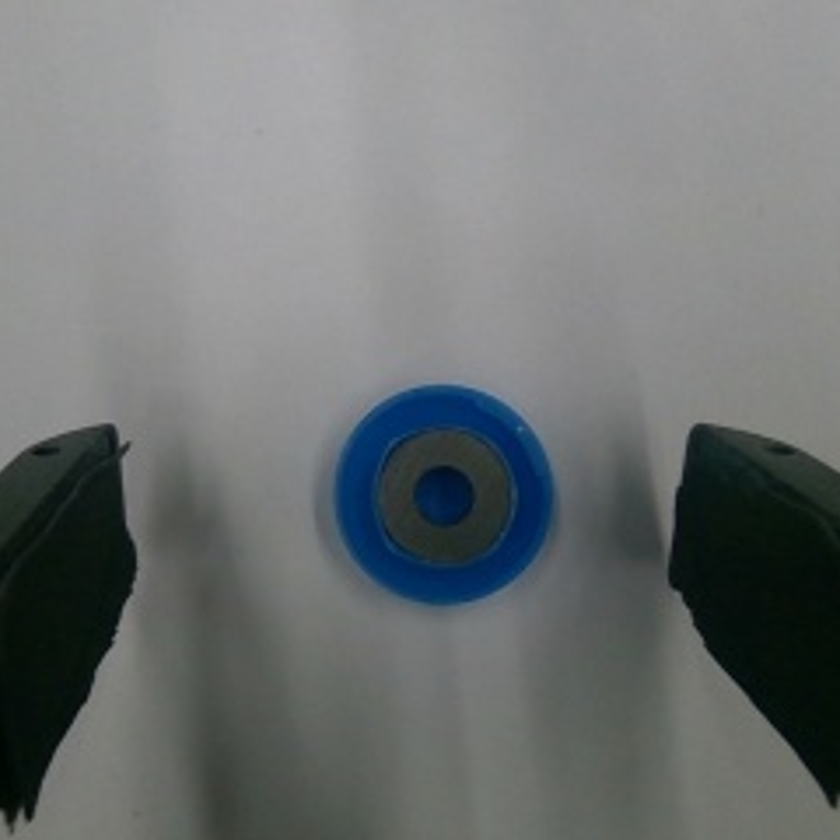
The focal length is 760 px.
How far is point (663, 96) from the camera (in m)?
0.11
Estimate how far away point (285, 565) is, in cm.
11.0
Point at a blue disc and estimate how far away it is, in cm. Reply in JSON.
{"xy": [428, 411], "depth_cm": 10.2}
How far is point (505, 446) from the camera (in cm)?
10.1
